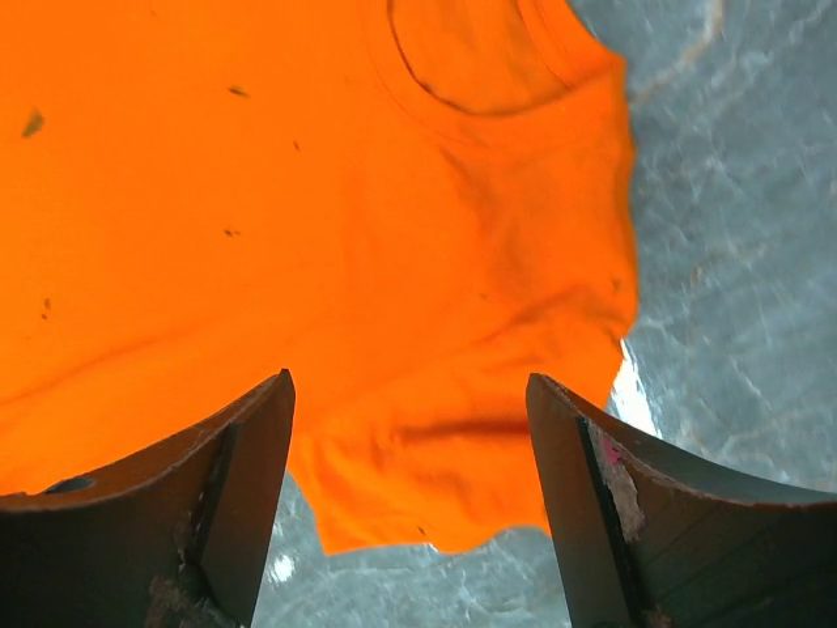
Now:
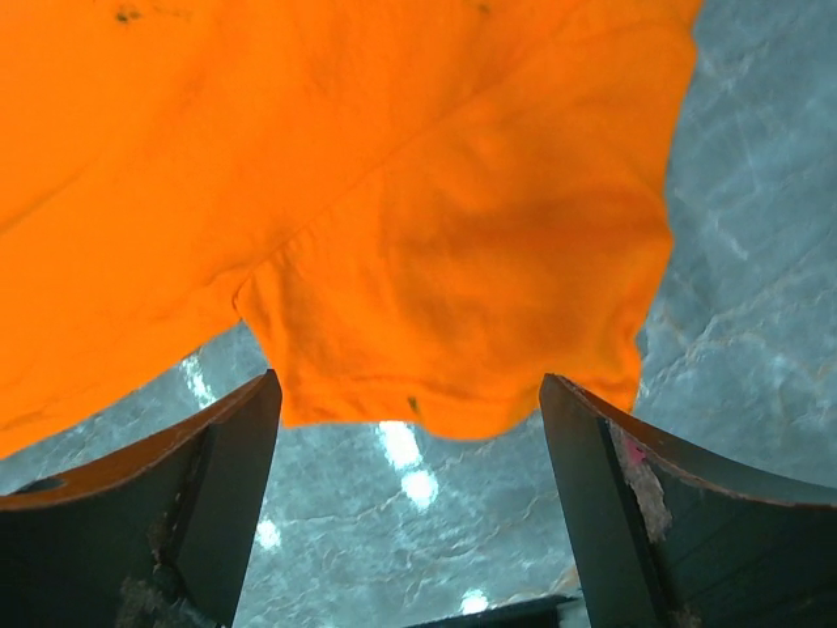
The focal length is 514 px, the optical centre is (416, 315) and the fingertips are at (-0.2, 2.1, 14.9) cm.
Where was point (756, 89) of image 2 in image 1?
[769, 269]
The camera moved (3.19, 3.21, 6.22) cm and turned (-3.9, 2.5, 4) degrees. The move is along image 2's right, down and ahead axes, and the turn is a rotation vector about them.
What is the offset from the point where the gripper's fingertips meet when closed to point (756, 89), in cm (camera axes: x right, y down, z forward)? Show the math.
Same point in image 1: (769, 269)
Lens distortion: small
With the camera's turn undone = (769, 269) rotated by (3.9, -2.5, -4) degrees = (735, 212)
Parallax in y = 212 - 89 = 123 px
Pixels from centre = 212 - 315 = -103 px
Depth = (focal length * move down - pixels from centre * move ahead) / parallax = (514 * 3.21 - (-103) * 6.22) / 123 = (1649.94 - (-640.66)) / 123 = 2290.6 / 123 = 18.6 cm
Right of the camera ≈ 12.5 cm
Down from the camera ≈ -8.3 cm
Offset = (right, down, depth) - fingertips = (12.5, -8.3, 18.6) - (-0.2, 2.1, 14.9) = (12.7, -10.4, 3.7) cm
Between the fingers? no
